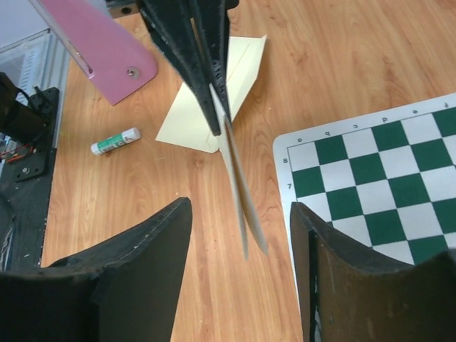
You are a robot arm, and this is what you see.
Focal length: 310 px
[INFO] tool tip to the glue stick along axis: 27.3 centimeters
[INFO] the paper at x=184, y=131 distance from fingertips: 35.9 centimeters
[INFO] the glue stick horizontal offset from tool tip: Left: 19.6 centimeters
